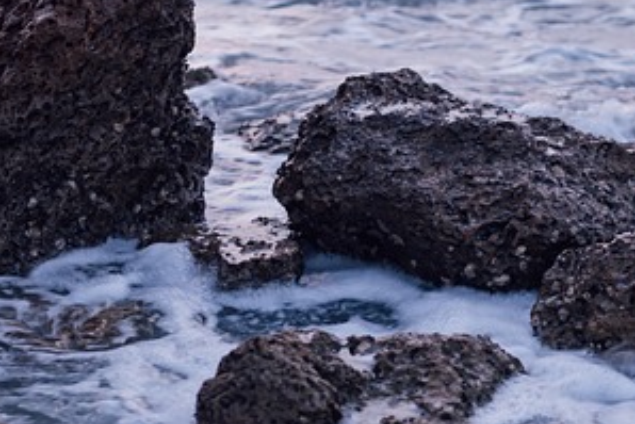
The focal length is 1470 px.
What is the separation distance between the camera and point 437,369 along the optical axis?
159 inches

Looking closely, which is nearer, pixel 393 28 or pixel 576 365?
pixel 576 365

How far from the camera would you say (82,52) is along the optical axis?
16.2 ft

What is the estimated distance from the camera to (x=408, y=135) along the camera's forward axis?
5.15m

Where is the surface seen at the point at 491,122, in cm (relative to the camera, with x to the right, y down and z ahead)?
(61, -31, 515)

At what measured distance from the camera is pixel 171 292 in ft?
16.6

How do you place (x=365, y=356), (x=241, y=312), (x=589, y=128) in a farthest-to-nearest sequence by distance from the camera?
(x=589, y=128) > (x=241, y=312) > (x=365, y=356)

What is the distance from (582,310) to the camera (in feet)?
14.7

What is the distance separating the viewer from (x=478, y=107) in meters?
5.32

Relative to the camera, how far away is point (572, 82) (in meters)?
8.64

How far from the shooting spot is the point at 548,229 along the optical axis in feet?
15.7

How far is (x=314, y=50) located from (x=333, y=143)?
428 centimetres

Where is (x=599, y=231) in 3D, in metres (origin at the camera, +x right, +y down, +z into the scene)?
(0.94, 0.06, 4.85)

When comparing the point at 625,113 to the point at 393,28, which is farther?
the point at 393,28

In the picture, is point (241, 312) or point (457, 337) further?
point (241, 312)

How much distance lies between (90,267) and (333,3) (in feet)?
19.1

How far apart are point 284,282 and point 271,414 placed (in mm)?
1462

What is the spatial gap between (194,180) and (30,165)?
28.6 inches

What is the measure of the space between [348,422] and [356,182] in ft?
4.77

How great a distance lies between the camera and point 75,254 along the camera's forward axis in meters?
5.27

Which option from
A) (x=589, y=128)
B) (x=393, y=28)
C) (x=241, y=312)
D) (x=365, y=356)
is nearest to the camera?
(x=365, y=356)

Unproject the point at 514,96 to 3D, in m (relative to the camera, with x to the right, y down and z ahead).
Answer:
(1.11, -0.65, 8.30)

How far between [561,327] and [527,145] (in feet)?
2.68
